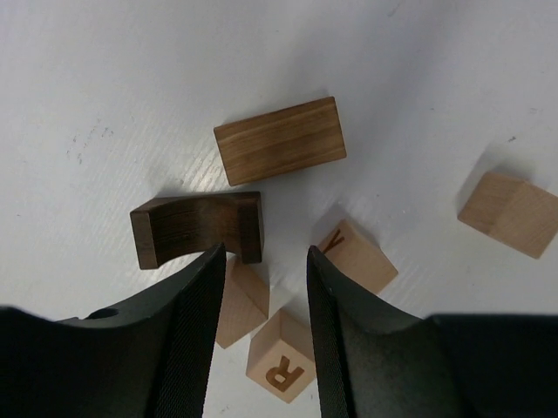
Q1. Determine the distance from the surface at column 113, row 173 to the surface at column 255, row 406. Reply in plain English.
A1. The segment joining the surface at column 113, row 173 and the surface at column 255, row 406 has a length of 0.17 m.

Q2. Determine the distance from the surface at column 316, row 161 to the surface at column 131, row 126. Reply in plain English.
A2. The segment joining the surface at column 316, row 161 and the surface at column 131, row 126 has a length of 0.10 m.

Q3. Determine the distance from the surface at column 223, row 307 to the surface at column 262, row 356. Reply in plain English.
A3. The segment joining the surface at column 223, row 307 and the surface at column 262, row 356 has a length of 0.03 m.

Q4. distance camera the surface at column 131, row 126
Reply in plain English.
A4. Seen from the camera, the surface at column 131, row 126 lies at a depth of 0.18 m.

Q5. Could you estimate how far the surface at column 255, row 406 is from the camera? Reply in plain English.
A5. The distance from the camera to the surface at column 255, row 406 comes out to 0.22 m.

